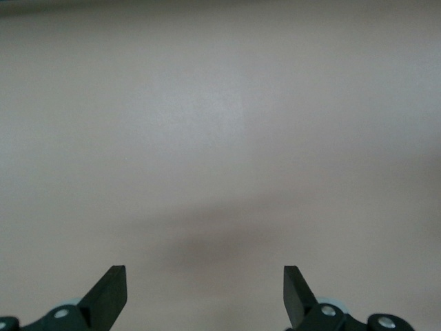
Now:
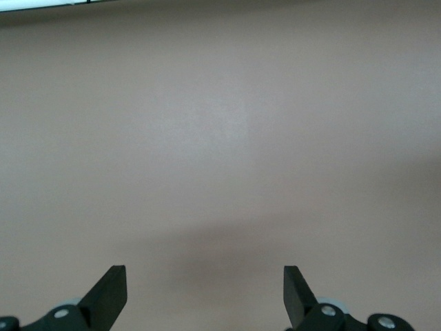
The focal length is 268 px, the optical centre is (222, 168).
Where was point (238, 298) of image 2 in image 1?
[234, 287]
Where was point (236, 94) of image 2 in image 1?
[232, 88]
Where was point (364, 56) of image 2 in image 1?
[361, 50]
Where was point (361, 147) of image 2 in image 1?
[355, 142]
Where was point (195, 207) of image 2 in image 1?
[192, 201]
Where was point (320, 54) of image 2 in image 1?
[317, 48]
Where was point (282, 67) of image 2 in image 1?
[279, 61]
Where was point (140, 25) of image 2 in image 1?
[136, 17]
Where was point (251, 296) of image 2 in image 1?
[246, 285]
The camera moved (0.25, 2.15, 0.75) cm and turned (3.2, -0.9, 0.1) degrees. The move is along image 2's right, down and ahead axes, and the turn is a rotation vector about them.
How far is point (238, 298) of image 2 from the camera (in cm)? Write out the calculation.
Same point in image 1: (234, 287)
Lens distortion: small
With the camera's turn undone = (234, 287) rotated by (-3.2, 0.9, -0.1) degrees = (239, 305)
Disparity in y = 305 - 298 = 7 px, too small to triangulate
Estimated depth ≈ 59.9 cm
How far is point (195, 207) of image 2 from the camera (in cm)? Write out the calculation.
Same point in image 1: (192, 201)
Lens distortion: small
With the camera's turn undone = (192, 201) rotated by (-3.2, 0.9, -0.1) degrees = (196, 216)
Disparity in y = 216 - 207 = 9 px, too small to triangulate
Estimated depth ≈ 59.1 cm
